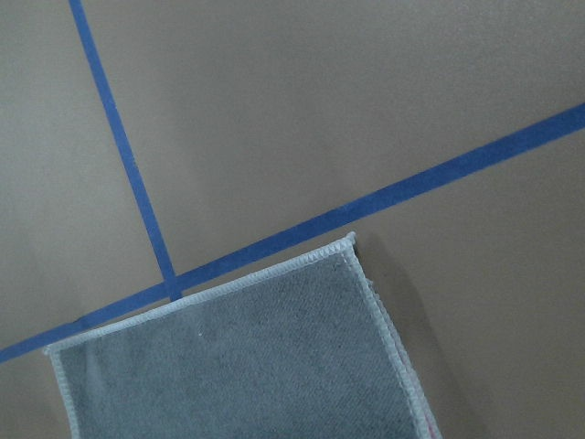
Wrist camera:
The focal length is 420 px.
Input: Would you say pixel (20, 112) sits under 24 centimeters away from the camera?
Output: No
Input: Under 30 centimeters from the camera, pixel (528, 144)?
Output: Yes
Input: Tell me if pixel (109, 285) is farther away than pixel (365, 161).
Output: Yes
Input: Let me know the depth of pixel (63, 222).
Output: 30.7 centimeters
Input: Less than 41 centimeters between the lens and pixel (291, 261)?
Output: Yes
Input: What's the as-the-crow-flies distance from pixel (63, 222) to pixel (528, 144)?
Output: 30.0 centimeters
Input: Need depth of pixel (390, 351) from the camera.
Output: 21.6 centimeters
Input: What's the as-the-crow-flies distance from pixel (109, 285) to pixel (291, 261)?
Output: 13.9 centimeters
